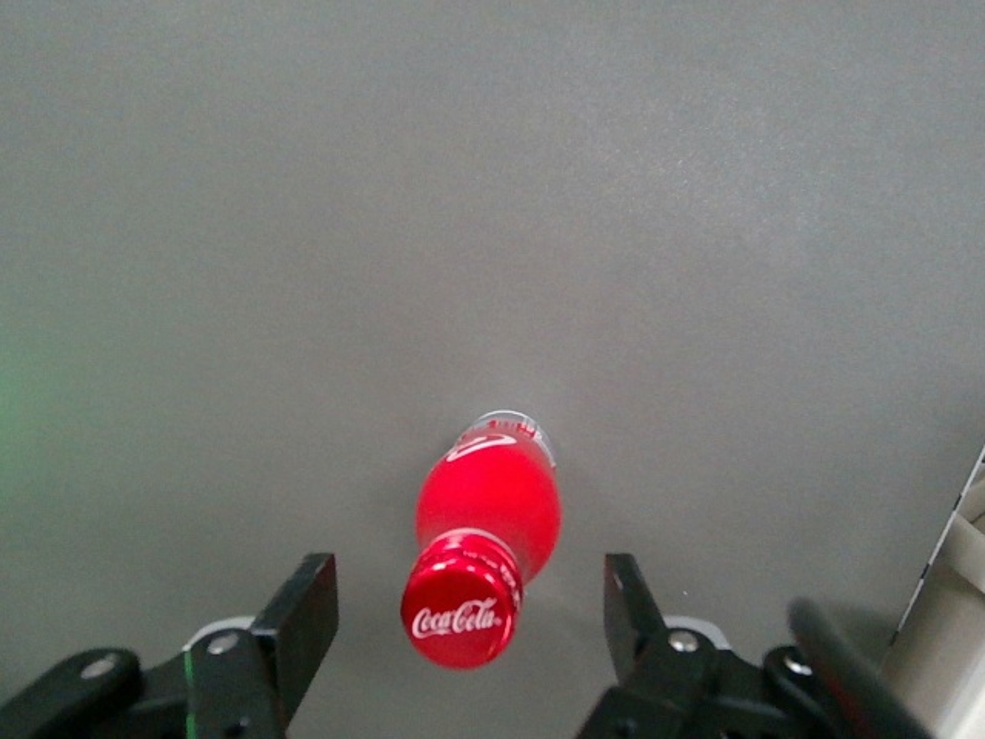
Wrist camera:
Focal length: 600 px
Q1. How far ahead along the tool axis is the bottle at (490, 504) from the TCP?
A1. Still 0.5 in.

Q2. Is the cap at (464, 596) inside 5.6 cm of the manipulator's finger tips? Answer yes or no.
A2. Yes.

